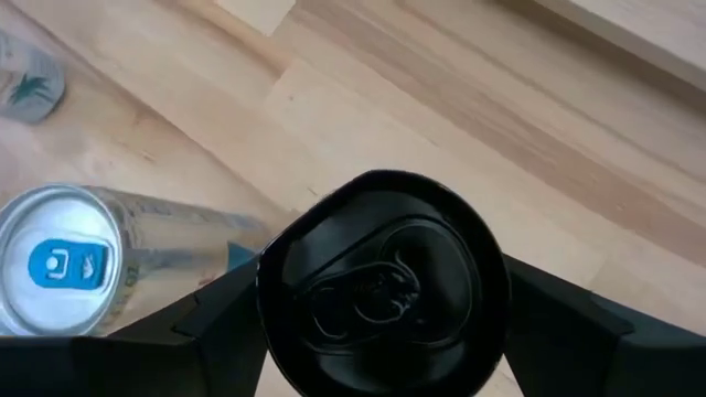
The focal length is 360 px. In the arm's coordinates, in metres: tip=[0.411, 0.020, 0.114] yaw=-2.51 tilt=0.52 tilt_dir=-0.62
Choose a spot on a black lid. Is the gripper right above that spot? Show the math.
Black lid: at (380, 280)
Going straight down, the gripper lands at: (385, 261)
Offset right in the picture ≈ 0.000 m
Offset up in the picture ≈ -0.003 m
Picture right, in the arm's axes = (cos(yaw), sin(yaw)) = (cos(-2.51), sin(-2.51)) = (-0.807, -0.590)
Picture up, in the arm's axes = (-sin(yaw), cos(yaw)) = (0.590, -0.807)
Move = offset right × picture right + offset up × picture up = 0.000 × (-0.807, -0.590) + (-0.003) × (0.590, -0.807) = (-0.002, 0.002) m
Goal = tip + move = (0.411, 0.020) + (-0.002, 0.002) = (0.409, 0.022) m
Distance to move = √((-0.002)² + 0.002²) = 0.003 m
Lined up (within 0.02 m)? 0.003 < 0.02, so yes
